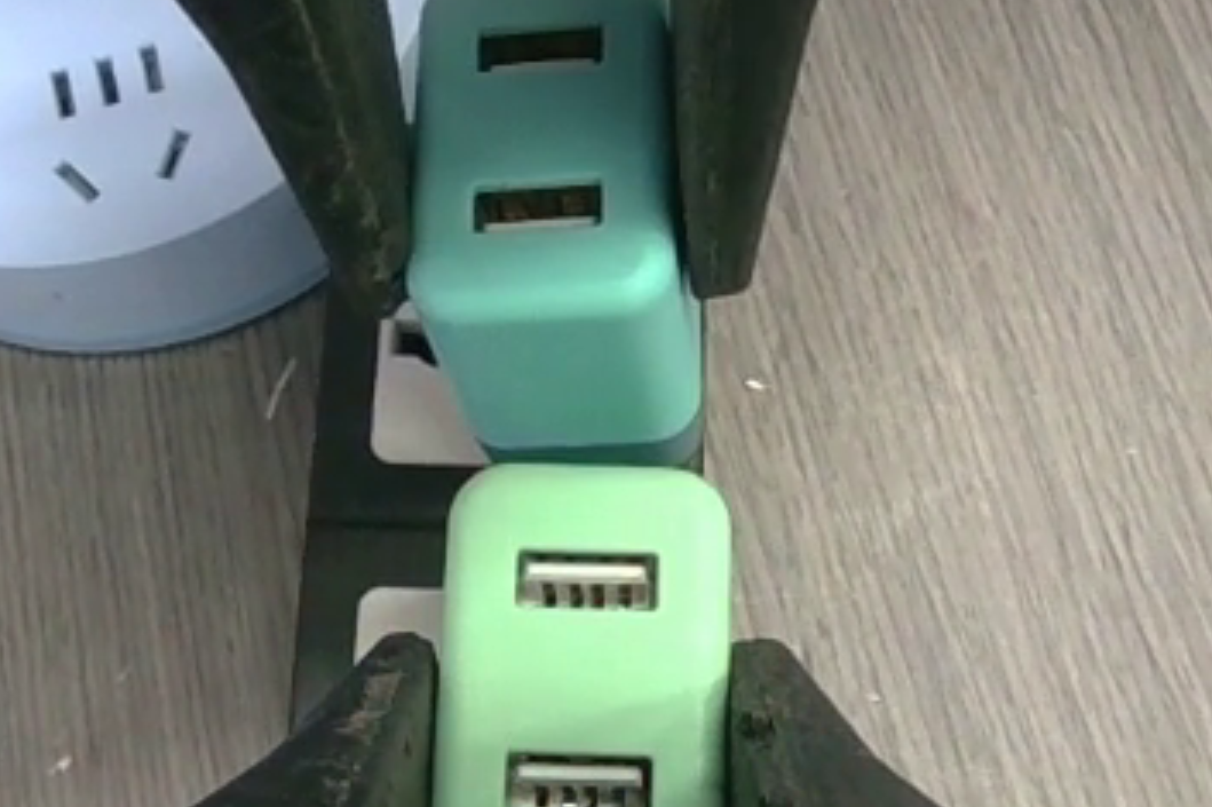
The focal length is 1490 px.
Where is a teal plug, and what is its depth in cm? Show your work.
Location: (557, 307)
Endpoints: (417, 212), (674, 212)
Span in the image = 674 - 417 = 257 px
True span ≈ 2.4 cm
Depth = focal length × true span / span in the image = 1490 × 2.4 / 257 = 13.9 cm
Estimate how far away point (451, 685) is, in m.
0.127
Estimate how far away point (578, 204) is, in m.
0.140
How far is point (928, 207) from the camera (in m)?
0.225
